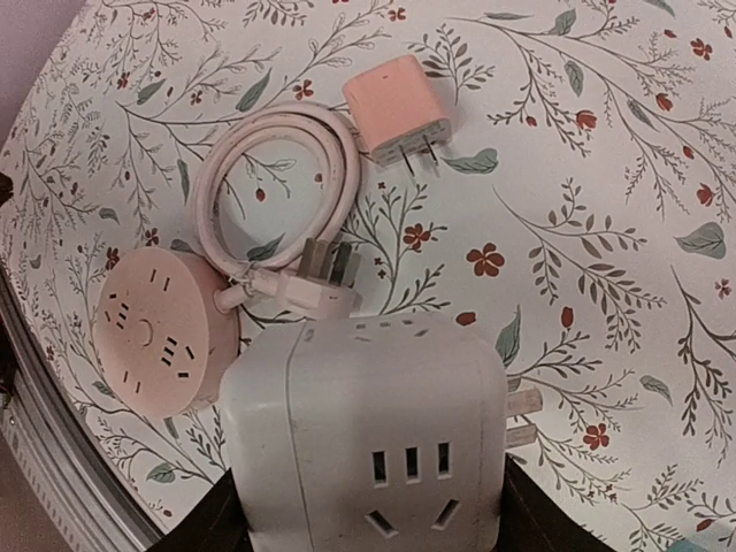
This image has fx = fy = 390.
Compare the spot at x=56, y=300 with the white cube adapter at x=368, y=426: which one is closer to the camera? Answer in a sentence. Looking at the spot at x=56, y=300 and the white cube adapter at x=368, y=426, what sits nearer the lens is the white cube adapter at x=368, y=426.
Compare the spot at x=166, y=124 with the spot at x=292, y=261: which one is closer to the camera? Answer in a sentence. Looking at the spot at x=166, y=124 and the spot at x=292, y=261, what sits nearer the lens is the spot at x=292, y=261.
Compare the spot at x=346, y=178 with the spot at x=395, y=327: which one is closer to the camera? Answer in a sentence. Looking at the spot at x=346, y=178 and the spot at x=395, y=327, what sits nearer the lens is the spot at x=395, y=327.
Tell me how far into the scene the spot at x=533, y=375 sits, measured from the camera. Measure in cm. No need to be exact. Answer in a sentence. In this image, the depth of the spot at x=533, y=375 is roughly 17 cm.
How far does the spot at x=556, y=289 lie from the point of view of this shot in cm? No need to be exact. Answer in a sentence. Along the camera's viewing axis, the spot at x=556, y=289 is 17 cm out.
